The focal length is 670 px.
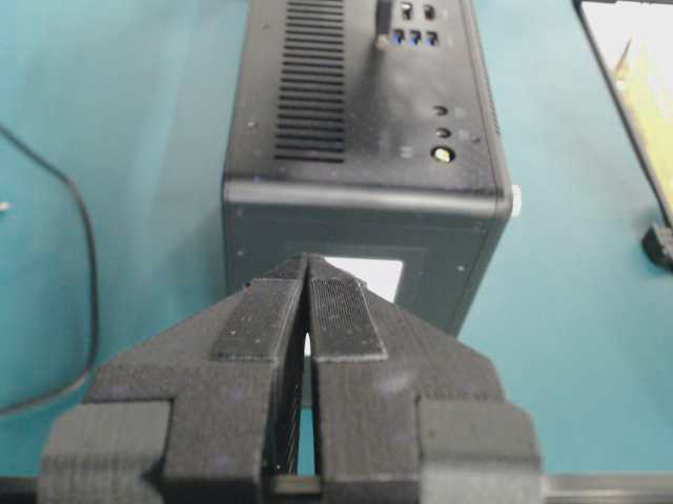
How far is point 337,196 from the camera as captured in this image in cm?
27.4

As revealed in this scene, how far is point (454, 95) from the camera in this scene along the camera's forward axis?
0.314 meters

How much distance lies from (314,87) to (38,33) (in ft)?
1.504

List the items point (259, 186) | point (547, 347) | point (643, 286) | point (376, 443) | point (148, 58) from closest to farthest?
point (376, 443) < point (259, 186) < point (547, 347) < point (643, 286) < point (148, 58)

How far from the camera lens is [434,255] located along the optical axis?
0.985 ft

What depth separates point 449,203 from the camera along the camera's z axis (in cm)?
27.6

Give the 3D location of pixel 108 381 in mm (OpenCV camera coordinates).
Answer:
(-26, 17, 82)

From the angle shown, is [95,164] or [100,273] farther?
[95,164]

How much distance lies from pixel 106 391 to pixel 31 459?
13.90 inches

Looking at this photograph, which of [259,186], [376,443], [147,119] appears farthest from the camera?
[147,119]

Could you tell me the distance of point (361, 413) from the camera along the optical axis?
78 mm

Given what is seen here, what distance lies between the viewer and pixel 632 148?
616 millimetres

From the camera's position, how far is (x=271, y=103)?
0.984ft

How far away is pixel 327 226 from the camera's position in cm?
28.4

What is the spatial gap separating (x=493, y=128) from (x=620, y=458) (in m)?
0.245

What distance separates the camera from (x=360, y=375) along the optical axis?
84 millimetres

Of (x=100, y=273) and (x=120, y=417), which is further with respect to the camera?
(x=100, y=273)

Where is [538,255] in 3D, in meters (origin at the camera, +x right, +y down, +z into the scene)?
(0.167, 0.006, 0.521)

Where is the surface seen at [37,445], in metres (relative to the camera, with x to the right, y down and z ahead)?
(-0.168, 0.117, 0.391)

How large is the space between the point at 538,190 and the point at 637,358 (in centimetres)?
16.6

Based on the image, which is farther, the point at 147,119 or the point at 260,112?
the point at 147,119

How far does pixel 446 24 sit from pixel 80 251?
0.986 feet
